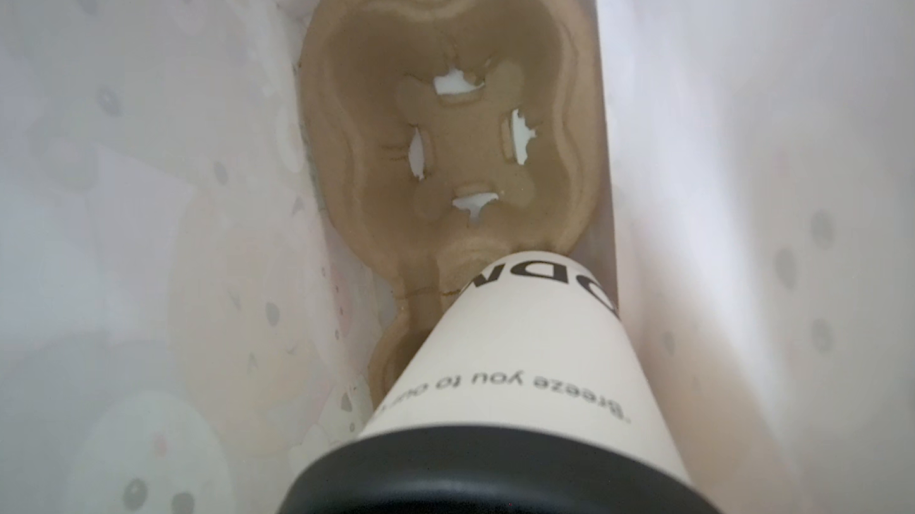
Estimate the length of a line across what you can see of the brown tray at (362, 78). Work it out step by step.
Actual size ≈ 12.1 cm
Opposite edges: (320, 195), (603, 120)
Size in the image = √((603 − 320)² + (195 − 120)²) = 293 px
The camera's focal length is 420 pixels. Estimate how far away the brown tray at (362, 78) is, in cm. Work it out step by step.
Depth = focal length × actual size / size in the image = 420 × 12.1 / 293 = 17.3 cm
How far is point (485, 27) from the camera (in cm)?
16.1
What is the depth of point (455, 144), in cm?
18.9
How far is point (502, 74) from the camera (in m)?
0.18
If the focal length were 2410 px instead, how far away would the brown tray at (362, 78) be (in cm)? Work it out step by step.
Depth = focal length × actual size / size in the image = 2410 × 12.1 / 293 = 99.5 cm
